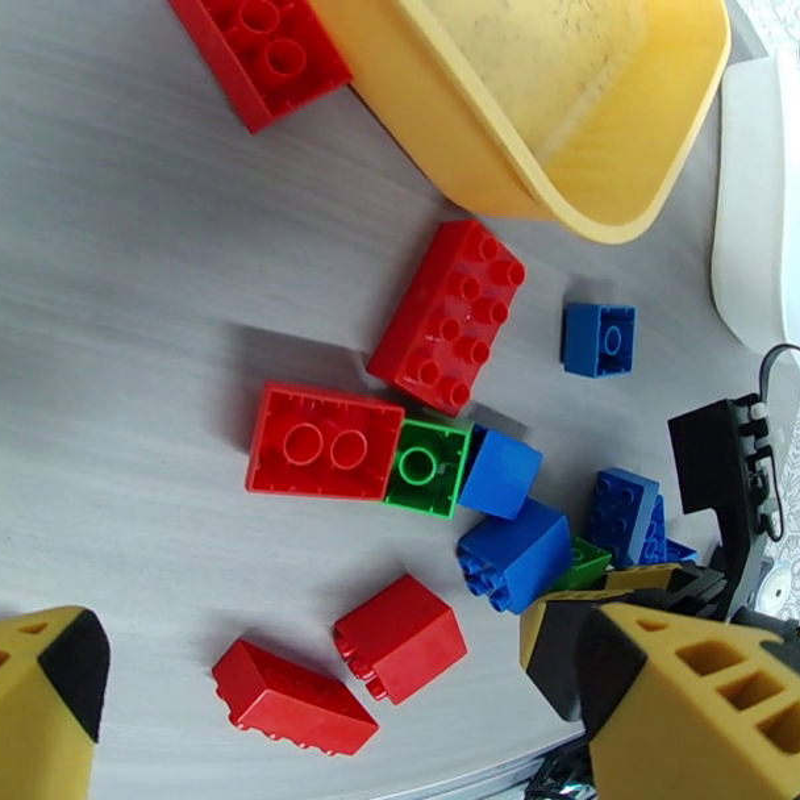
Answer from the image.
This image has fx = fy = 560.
Query: If the yellow tray at (538, 109) were pushed to the right in the image, would it end up nearer the photo's centre?
Result: no
Query: Suppose a fan blew on the yellow tray at (538, 109) from the side that faces the centre of the picture. Which way would it get pushed, right or left?
Result: right
